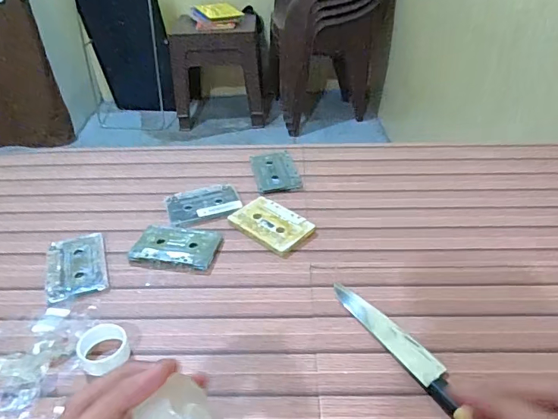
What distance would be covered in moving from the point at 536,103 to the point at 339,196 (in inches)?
28.11

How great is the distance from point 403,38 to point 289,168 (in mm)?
1764

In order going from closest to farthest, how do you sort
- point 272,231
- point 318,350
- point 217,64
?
point 318,350 < point 272,231 < point 217,64

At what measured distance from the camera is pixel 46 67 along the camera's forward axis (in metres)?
2.171

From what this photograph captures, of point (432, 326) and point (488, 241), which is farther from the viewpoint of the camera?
point (488, 241)

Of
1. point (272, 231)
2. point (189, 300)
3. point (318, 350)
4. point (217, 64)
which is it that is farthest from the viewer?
point (217, 64)

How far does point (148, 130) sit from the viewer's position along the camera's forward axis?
250.6 centimetres

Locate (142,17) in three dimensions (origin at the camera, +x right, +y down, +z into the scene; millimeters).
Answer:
(-716, -1002, 2261)

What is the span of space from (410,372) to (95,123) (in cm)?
253.1

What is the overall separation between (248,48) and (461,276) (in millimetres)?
2227

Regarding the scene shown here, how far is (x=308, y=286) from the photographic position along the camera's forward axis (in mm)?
474

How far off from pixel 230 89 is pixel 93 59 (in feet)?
2.576

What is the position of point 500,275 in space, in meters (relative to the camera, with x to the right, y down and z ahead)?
(0.255, 0.076, 0.498)

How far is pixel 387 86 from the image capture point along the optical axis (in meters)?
2.349

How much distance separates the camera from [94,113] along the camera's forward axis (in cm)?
252.7

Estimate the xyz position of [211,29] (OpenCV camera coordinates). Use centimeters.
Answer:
(-37.7, -99.6, 239.9)

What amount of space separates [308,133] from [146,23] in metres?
1.033

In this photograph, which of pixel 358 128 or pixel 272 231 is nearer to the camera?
pixel 272 231

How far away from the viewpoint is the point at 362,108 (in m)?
2.643

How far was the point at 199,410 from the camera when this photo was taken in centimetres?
23.7

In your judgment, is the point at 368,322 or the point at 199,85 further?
the point at 199,85

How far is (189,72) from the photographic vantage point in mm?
2486

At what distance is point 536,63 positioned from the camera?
1042mm
